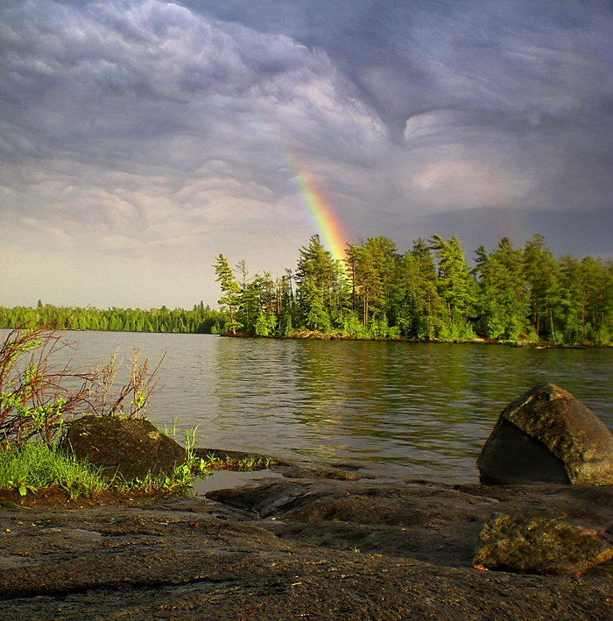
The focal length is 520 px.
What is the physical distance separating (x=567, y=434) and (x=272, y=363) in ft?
103

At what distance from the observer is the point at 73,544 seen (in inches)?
178

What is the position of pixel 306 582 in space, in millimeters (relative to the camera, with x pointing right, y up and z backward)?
(-3, -1783, -3389)

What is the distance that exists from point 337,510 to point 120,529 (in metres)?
2.81

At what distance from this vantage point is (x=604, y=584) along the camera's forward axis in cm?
368

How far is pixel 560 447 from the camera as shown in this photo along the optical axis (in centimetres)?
945

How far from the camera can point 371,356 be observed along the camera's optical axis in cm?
4909

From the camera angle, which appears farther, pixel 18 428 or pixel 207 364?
pixel 207 364

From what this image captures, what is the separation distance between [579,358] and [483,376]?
26.2 meters

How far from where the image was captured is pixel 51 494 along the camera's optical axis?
6793 mm

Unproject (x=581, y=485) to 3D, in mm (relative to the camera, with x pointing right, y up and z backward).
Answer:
(4352, -2776, -8180)

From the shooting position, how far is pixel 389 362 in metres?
42.8

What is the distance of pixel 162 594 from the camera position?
10.7 feet

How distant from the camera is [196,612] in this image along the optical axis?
2912 mm

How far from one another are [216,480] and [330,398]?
496 inches

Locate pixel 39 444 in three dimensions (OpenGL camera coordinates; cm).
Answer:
(-419, -210, -810)

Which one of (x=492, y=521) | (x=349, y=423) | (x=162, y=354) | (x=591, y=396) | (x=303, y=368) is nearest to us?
(x=492, y=521)

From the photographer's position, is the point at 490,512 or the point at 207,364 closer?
the point at 490,512

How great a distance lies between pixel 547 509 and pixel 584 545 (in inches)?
74.9

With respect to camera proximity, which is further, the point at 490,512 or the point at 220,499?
the point at 220,499

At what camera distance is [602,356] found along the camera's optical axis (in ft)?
191

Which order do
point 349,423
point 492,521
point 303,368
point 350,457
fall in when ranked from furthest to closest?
point 303,368, point 349,423, point 350,457, point 492,521

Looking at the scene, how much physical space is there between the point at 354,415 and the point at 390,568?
45.1 ft
